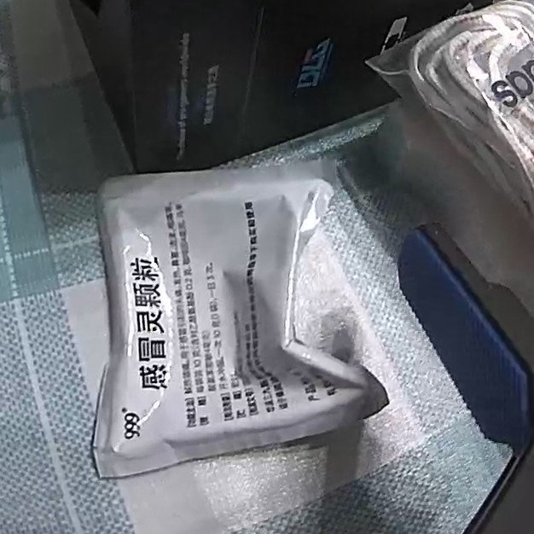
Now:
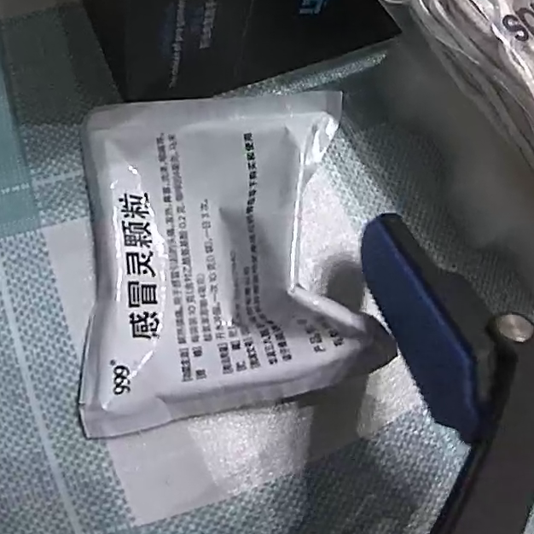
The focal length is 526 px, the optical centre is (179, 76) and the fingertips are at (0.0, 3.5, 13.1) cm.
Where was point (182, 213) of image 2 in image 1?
[189, 276]
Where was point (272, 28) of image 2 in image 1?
[272, 102]
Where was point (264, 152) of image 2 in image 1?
[263, 219]
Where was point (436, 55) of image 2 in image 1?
[433, 117]
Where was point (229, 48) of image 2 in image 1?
[231, 122]
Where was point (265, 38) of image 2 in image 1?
[265, 111]
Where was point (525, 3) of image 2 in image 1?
[517, 66]
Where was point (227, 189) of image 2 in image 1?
[230, 254]
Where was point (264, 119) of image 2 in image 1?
[264, 188]
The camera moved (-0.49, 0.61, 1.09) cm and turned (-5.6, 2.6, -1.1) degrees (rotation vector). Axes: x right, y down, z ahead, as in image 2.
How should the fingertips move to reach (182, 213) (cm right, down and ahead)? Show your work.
In image 1: (189, 276)
Lens distortion: small
Without the rotation = (189, 276) rotated by (5.6, -2.6, 1.1) degrees = (162, 219)
Parallax in x = 162 - 182 = -20 px
Pixels from centre = 162 - 179 = -17 px
Depth = (focal length · move right - pixels from centre · move ahead) / parallax = (526 · (-0.49) - (-17) · 1.09) / (-20) = (-257.74 - (-18.53)) / (-20) = -239.21 / (-20) = 12.0 cm
Right of the camera = (x - centre x) · depth / focal length = (182 - 179) · 12.0 / 526 = 0.1 cm
Down from the camera = (y - centre y) · depth / focal length = (213 - 76) · 12.0 / 526 = 3.1 cm
Offset = (right, down, depth) - fingertips = (0.1, 3.1, 12.0) - (0.0, 3.5, 13.1) = (0.1, -0.4, -1.1) cm
Between the fingers? yes
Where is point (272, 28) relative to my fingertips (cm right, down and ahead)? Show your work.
In image 1: (272, 102)
Lens distortion: small
Without the rotation = (272, 102) rotated by (5.6, -2.6, 1.1) degrees = (248, 52)
Parallax in x = 248 - 272 = -24 px
Pixels from centre = 248 - 179 = 69 px
Depth = (focal length · move right - pixels from centre · move ahead) / parallax = (526 · (-0.49) - 69 · 1.09) / (-24) = (-257.74 - 75.21) / (-24) = -332.95 / (-24) = 13.9 cm
Right of the camera = (x - centre x) · depth / focal length = (272 - 179) · 13.9 / 526 = 2.5 cm
Down from the camera = (y - centre y) · depth / focal length = (28 - 76) · 13.9 / 526 = -1.3 cm
Offset = (right, down, depth) - fingertips = (2.5, -1.3, 13.9) - (0.0, 3.5, 13.1) = (2.5, -4.8, 0.8) cm
Between the fingers? no
